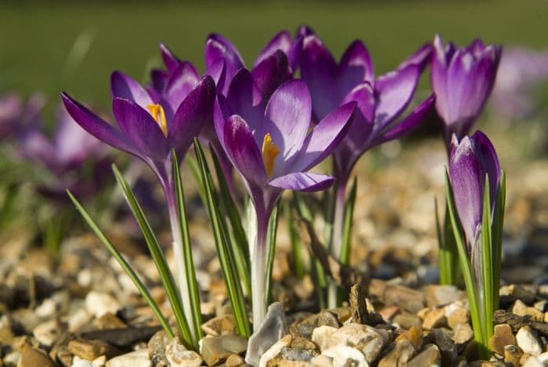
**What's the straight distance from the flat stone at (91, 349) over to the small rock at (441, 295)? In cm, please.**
16.8

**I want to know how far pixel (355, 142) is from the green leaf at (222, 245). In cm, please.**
7.6

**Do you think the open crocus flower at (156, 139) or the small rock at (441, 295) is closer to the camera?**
open crocus flower

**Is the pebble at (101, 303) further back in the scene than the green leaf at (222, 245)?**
yep

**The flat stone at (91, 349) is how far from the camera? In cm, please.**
50.3

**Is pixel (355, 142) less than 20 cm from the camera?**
nope

